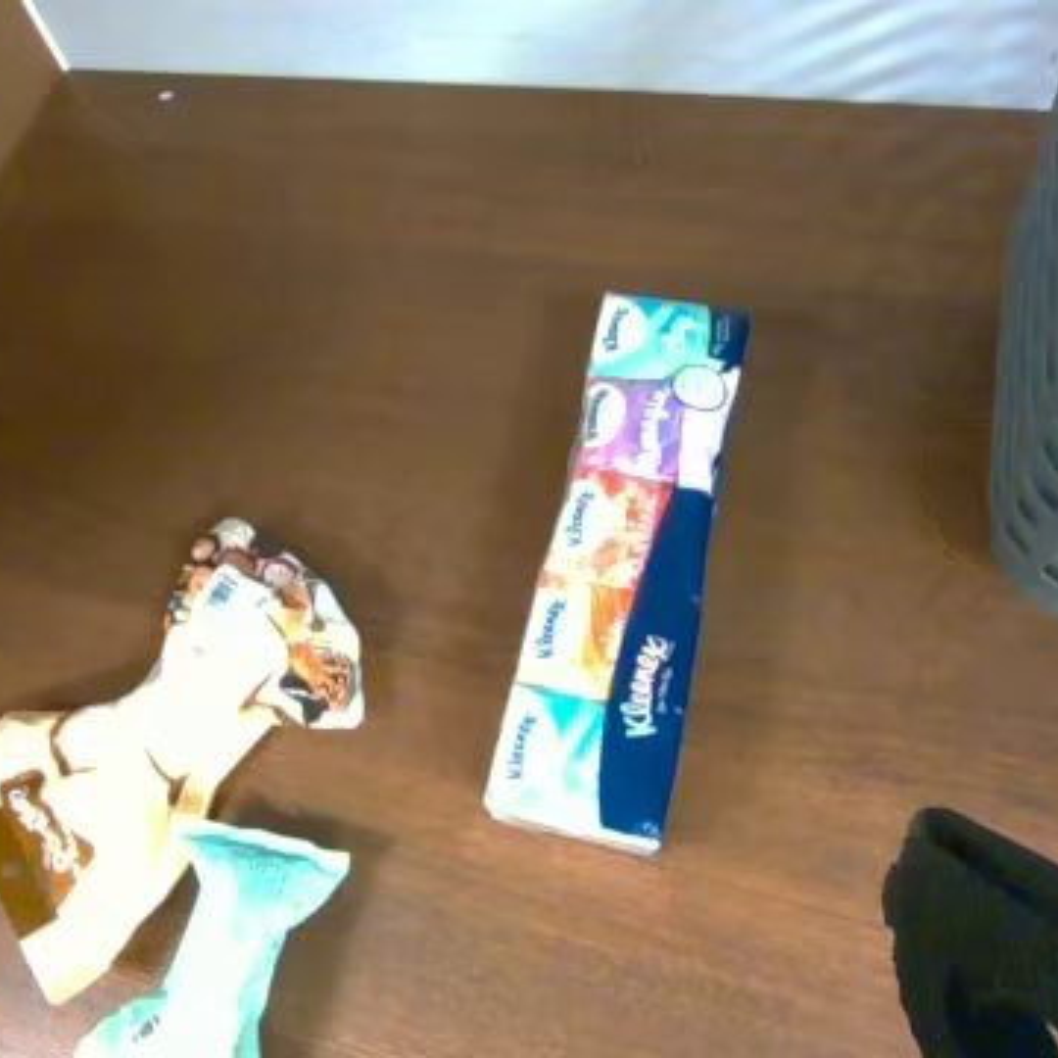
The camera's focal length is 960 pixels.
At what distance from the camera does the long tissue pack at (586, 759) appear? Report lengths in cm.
~39.5 cm
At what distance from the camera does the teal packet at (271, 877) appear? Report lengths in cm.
~42.9 cm
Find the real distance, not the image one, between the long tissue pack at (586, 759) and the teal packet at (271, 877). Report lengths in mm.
~153 mm
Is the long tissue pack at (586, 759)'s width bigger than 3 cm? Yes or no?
yes
